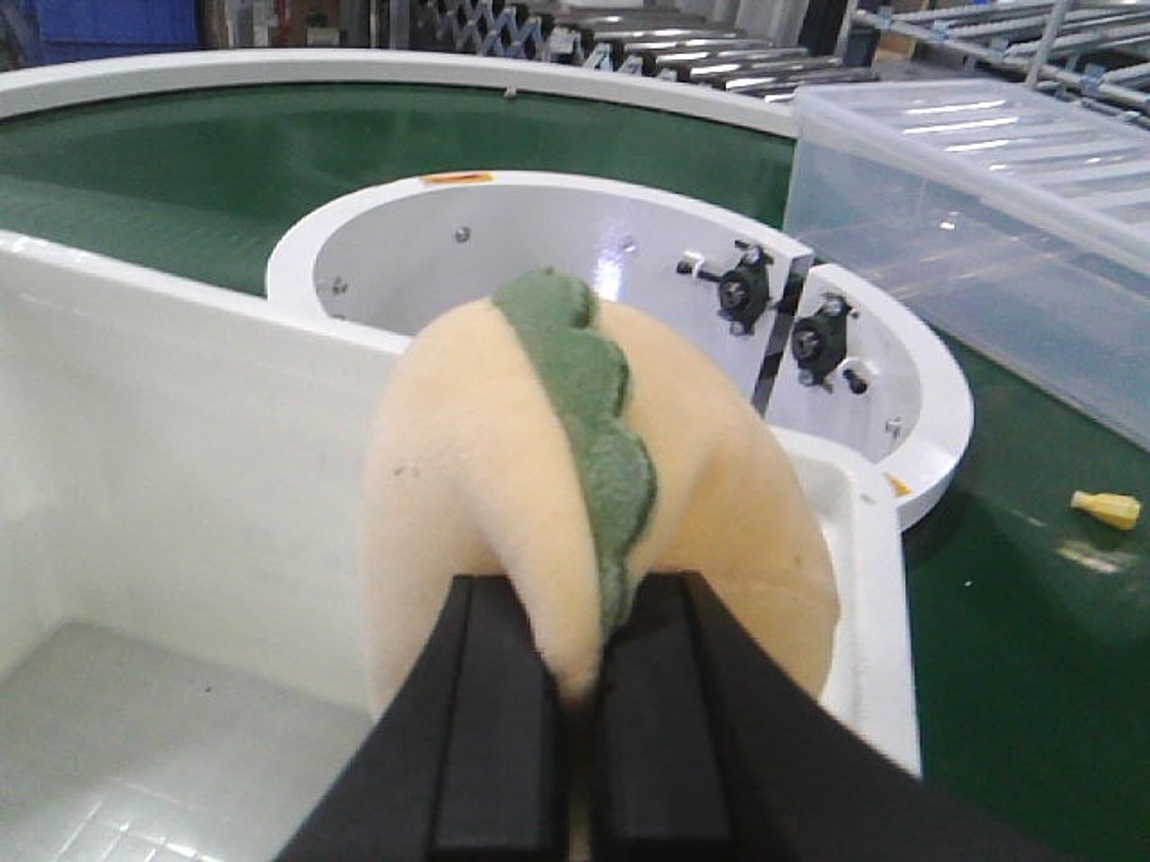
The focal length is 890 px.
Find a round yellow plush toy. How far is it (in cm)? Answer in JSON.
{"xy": [561, 448], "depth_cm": 11.0}
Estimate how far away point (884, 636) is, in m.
0.250
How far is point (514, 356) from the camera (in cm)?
11.3
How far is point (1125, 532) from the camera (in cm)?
67.6
